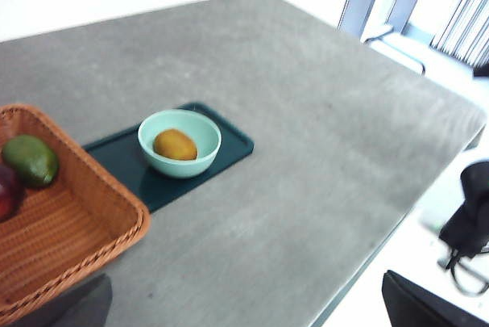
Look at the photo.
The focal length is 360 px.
**Question:** how far to the green fruit located at (26,153) from the fingertips
In inches, please. Round it.
**Answer:** 17 inches.

**Question:** How far to the left or right of where the gripper is pointing is the brown wicker basket located at (71,225)? In inches, please. Round it.
**Answer:** Left: 9 inches.

**Question:** Along the line the hand is pointing, how far ahead of the fingertips does the brown wicker basket located at (71,225) lie? In inches, please. Round it.
**Answer:** 12 inches.

